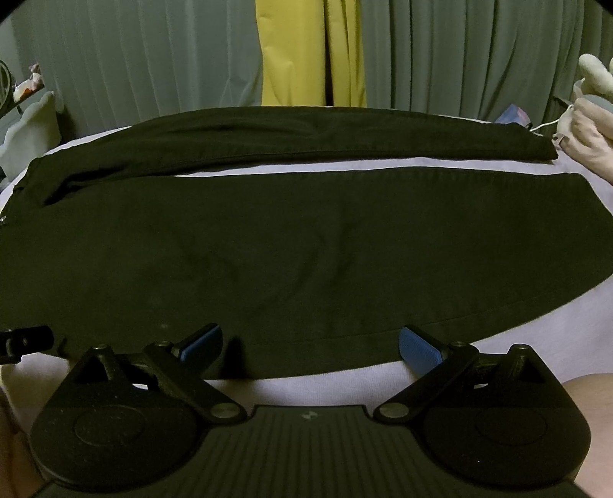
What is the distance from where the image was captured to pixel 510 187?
23.0cm

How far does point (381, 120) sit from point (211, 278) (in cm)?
30.6

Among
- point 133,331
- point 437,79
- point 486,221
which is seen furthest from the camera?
point 437,79

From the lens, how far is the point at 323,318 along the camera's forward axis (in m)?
0.154

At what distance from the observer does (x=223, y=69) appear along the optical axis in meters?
0.850

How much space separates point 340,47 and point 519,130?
2.306 feet

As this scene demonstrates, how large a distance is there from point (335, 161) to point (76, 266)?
277 mm

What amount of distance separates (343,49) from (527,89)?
81.6cm

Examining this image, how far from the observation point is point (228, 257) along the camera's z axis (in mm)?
190

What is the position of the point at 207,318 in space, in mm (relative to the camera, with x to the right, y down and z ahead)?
(-61, 34, 159)

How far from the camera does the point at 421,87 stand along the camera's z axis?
0.884 metres

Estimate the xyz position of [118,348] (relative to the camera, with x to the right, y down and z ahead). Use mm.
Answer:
(-122, 56, 146)

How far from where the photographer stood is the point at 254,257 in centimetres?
18.8

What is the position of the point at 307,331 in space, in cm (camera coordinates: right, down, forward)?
(-0.1, 3.7, 14.9)

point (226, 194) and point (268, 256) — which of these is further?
point (226, 194)

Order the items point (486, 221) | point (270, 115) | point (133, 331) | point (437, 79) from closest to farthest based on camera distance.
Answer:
point (133, 331), point (486, 221), point (270, 115), point (437, 79)

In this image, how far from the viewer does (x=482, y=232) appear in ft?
0.634

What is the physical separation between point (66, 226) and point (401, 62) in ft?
3.592

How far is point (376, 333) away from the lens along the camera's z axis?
0.147m

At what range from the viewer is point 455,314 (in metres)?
0.151

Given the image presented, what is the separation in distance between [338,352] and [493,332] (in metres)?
0.093

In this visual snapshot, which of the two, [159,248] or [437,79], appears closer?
[159,248]
